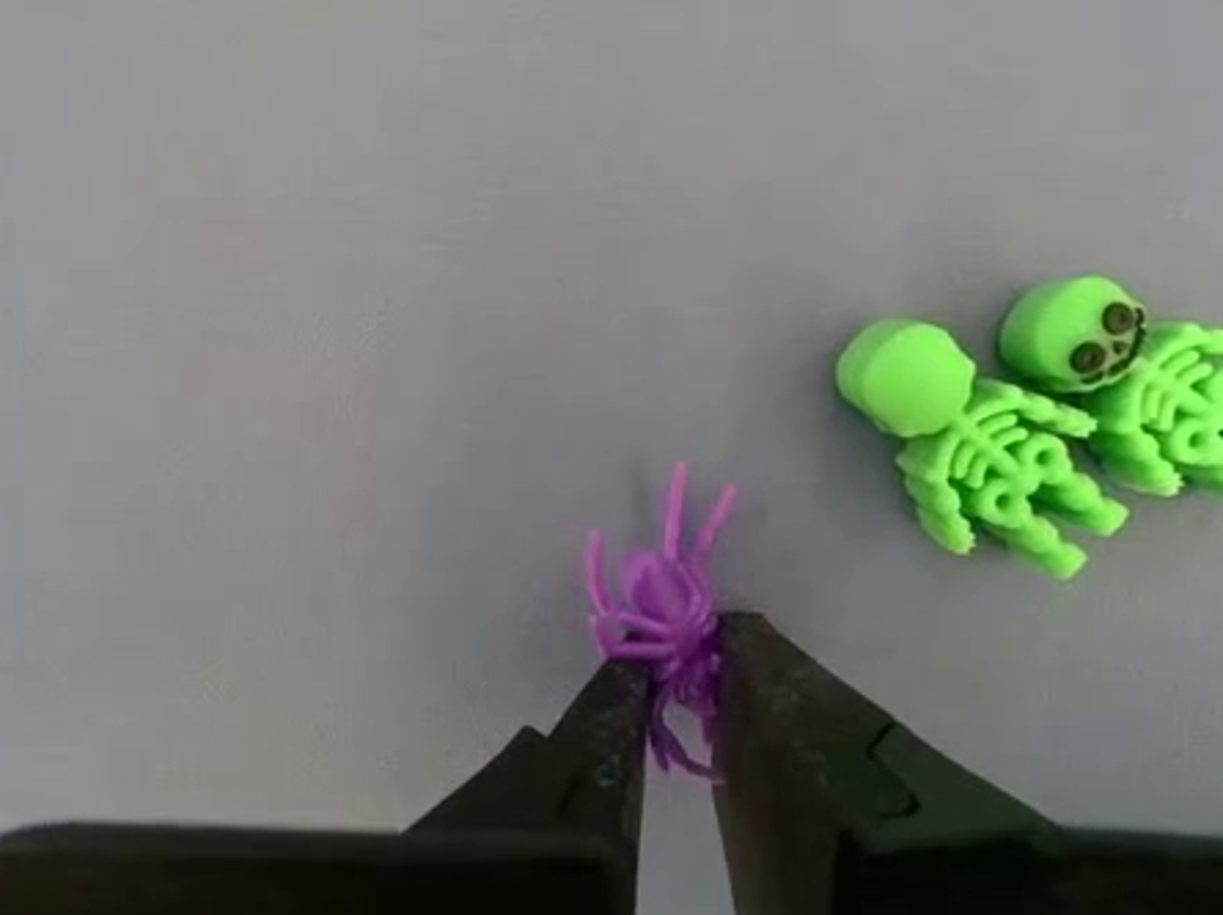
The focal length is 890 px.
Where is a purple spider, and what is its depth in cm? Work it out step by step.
Position in the image: (658, 627)
Edges: (593, 615), (717, 622)
Apparent span = √((717 - 593)² + (622 - 615)²) = 124 px
True span ≈ 1.4 cm
Distance = focal length · true span / apparent span = 890 · 1.4 / 124 = 10.0 cm
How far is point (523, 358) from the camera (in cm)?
10.3
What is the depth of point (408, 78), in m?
0.097
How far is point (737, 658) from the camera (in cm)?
9.0
